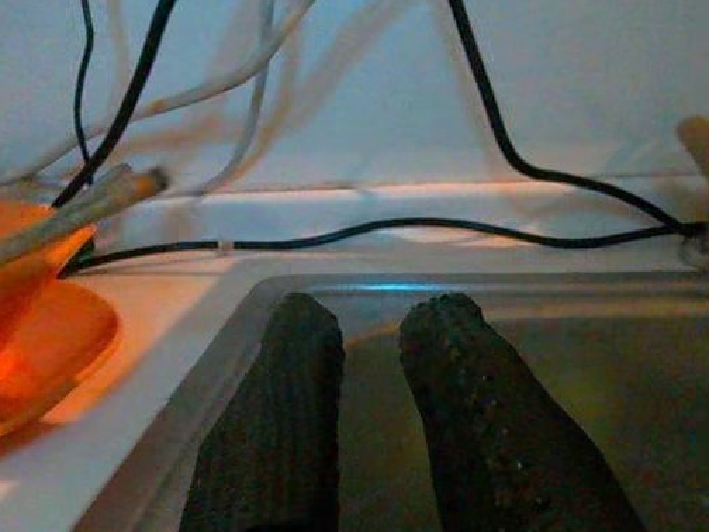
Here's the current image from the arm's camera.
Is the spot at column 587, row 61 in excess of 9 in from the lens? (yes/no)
yes

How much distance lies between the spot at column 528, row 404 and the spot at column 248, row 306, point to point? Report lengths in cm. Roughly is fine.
About 25 cm.

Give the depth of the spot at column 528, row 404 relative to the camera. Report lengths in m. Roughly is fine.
I'd say 0.07 m.

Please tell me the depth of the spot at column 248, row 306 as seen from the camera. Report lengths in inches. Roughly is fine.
Its depth is about 12 in.

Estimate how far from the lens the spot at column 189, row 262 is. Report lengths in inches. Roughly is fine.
That's 15 in.

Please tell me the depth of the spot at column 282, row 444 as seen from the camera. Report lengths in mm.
Looks like 65 mm.

